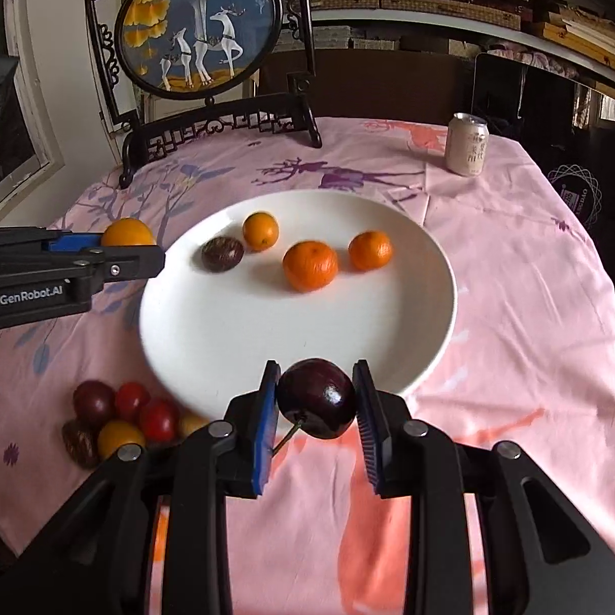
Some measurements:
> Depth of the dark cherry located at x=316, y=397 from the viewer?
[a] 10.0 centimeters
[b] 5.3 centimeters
a
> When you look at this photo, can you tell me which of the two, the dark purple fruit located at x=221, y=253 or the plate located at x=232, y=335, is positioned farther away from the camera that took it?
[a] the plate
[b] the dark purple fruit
b
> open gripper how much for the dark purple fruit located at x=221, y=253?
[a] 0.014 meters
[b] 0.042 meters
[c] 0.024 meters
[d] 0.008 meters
b
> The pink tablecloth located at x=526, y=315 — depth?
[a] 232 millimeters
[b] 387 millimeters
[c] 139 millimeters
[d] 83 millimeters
a
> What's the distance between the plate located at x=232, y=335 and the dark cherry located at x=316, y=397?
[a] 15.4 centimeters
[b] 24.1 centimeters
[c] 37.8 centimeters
a
